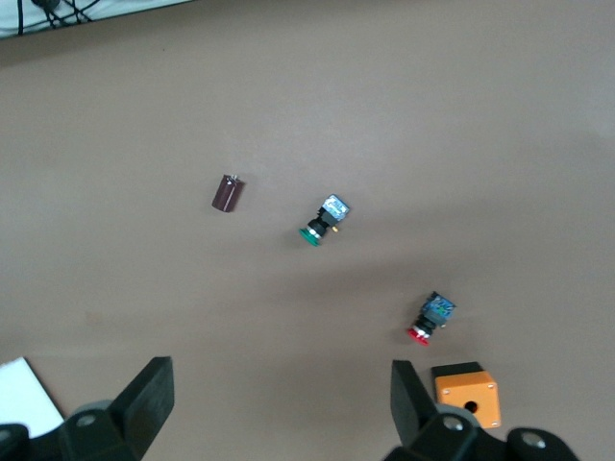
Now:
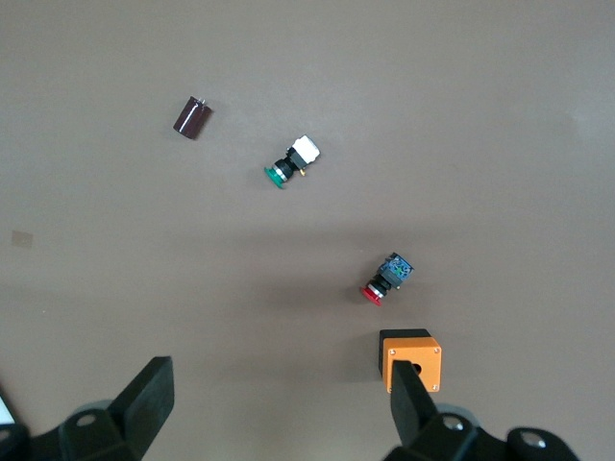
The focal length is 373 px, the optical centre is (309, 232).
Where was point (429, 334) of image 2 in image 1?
[481, 368]
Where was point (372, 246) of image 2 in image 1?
[411, 288]
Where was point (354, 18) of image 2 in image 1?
[364, 79]
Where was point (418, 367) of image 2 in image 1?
[473, 404]
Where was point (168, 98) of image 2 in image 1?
[204, 178]
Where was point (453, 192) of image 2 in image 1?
[485, 226]
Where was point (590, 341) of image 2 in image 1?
out of view
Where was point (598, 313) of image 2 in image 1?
out of view
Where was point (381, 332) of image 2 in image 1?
[433, 370]
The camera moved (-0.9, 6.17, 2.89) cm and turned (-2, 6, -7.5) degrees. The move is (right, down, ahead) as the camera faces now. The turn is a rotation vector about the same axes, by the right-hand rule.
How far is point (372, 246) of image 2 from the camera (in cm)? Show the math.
Same point in image 1: (411, 288)
Lens distortion: small
Corrected for the turn = (411, 288) rotated by (2, -6, 7.5) degrees = (363, 284)
Shift in y = 284 - 246 = 38 px
Pixels from centre = 284 - 232 = 52 px
Depth = (focal length * move down - pixels from centre * move ahead) / shift = (373 * 6.17 - 52 * 2.89) / 38 = (2301.41 - 150.28) / 38 = 2151.13 / 38 = 56.6 cm
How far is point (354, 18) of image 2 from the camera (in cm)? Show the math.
Same point in image 1: (364, 79)
Lens distortion: small
Corrected for the turn = (364, 79) rotated by (2, -6, 7.5) degrees = (345, 72)
Shift in y = 72 - 18 = 54 px
Pixels from centre = 72 - 232 = -160 px
Depth = (focal length * move down - pixels from centre * move ahead) / shift = (373 * 6.17 - (-160) * 2.89) / 54 = (2301.41 - (-462.4)) / 54 = 2763.81 / 54 = 51.2 cm
